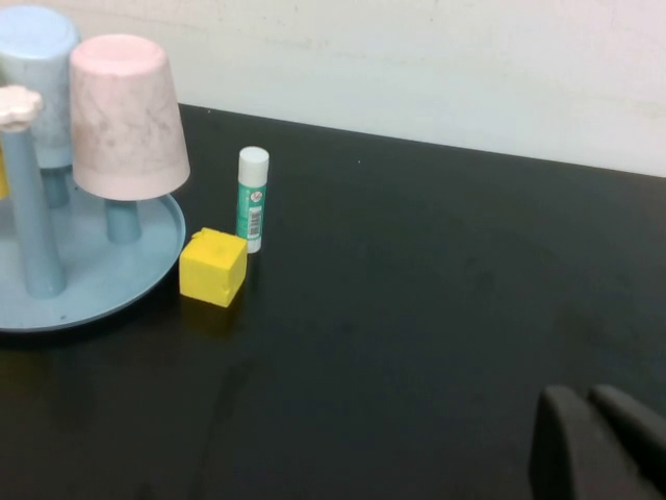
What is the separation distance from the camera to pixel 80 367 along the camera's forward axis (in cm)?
34.3

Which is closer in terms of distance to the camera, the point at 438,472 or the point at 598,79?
the point at 438,472

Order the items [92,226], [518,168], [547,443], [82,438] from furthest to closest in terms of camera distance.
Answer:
[518,168], [92,226], [82,438], [547,443]

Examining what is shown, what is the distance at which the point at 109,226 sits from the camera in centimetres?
40.4

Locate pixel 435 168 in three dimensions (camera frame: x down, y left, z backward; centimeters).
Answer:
(-7.7, -9.6, -54.8)

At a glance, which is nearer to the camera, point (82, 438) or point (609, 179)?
point (82, 438)

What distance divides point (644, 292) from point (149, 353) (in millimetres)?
352

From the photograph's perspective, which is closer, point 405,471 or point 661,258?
point 405,471

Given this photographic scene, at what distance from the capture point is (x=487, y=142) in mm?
590

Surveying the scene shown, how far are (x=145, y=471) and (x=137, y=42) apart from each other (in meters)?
0.226

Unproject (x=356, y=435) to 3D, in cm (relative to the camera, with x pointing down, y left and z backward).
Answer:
(9.6, -1.7, -33.8)

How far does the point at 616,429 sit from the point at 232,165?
1.442 ft

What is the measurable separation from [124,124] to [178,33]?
0.780ft

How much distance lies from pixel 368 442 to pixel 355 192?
22.5 cm

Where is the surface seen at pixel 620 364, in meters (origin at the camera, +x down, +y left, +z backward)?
(0.069, -0.190, -0.408)

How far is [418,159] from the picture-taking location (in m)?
0.554

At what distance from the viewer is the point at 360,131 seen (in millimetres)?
585

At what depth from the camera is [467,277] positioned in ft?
1.466

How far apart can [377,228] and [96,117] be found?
0.715ft

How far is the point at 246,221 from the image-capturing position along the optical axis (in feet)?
1.354

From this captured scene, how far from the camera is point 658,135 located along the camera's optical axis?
57.5 cm

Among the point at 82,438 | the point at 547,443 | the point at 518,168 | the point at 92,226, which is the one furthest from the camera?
the point at 518,168

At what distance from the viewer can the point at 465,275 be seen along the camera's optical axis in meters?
0.448
